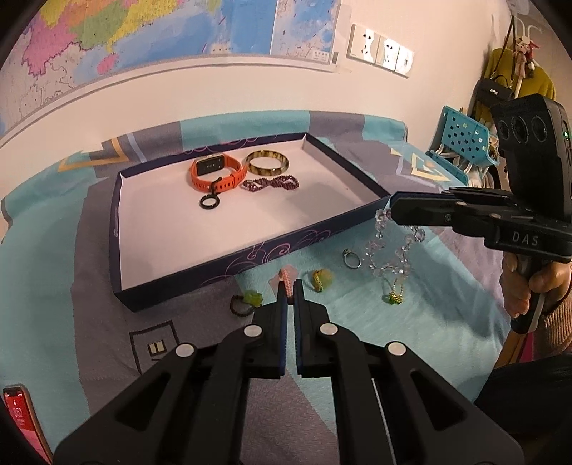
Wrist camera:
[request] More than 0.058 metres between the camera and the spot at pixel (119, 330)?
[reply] Yes
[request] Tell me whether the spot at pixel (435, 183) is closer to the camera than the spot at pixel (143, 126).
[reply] No
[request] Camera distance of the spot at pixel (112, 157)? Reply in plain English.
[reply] I'd say 0.259 metres.
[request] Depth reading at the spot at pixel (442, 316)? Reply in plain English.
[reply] I'd estimate 0.170 metres.
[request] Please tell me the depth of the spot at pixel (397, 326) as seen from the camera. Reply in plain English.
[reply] It's about 0.163 metres away.
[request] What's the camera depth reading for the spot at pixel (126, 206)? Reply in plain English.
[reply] Close to 0.210 metres.
